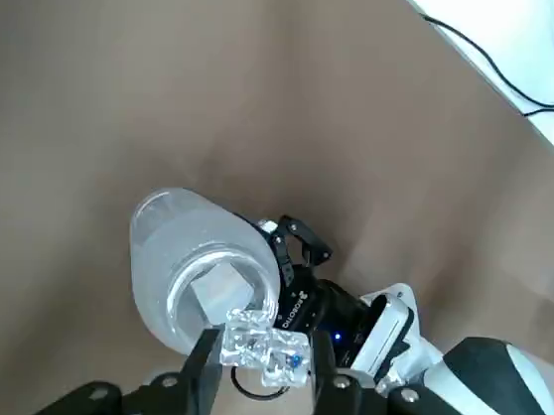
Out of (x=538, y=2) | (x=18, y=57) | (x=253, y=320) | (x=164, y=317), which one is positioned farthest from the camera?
(x=538, y=2)

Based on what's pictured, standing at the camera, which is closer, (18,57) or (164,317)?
(164,317)

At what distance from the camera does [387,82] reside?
49.7 cm

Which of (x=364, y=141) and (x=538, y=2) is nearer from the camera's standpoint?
(x=364, y=141)

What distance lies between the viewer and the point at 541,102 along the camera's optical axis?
60.7 centimetres

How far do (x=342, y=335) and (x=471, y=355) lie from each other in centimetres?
12.1

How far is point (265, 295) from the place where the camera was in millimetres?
223

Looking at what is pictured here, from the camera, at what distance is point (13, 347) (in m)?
0.369

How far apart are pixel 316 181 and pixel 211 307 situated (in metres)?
0.282

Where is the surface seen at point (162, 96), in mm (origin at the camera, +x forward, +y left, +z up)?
(398, 116, 112)

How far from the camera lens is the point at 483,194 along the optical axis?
0.582 meters

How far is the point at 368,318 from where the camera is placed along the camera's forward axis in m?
0.343

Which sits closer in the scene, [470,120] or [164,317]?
[164,317]

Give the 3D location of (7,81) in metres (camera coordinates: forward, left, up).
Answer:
(0.349, 0.238, 0.111)

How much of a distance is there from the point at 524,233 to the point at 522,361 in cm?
36.3

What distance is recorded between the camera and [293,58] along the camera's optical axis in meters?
0.446

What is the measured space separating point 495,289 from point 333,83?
1.431 feet

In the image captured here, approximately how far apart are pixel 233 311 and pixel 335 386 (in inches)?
2.45

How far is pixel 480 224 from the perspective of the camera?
588 mm

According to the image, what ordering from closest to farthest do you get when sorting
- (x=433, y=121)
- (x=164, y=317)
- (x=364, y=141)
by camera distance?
1. (x=164, y=317)
2. (x=364, y=141)
3. (x=433, y=121)

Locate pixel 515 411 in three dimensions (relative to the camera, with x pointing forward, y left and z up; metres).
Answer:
(0.304, -0.198, -0.169)

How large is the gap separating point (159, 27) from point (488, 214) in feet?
1.732

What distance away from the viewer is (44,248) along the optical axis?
0.371 meters
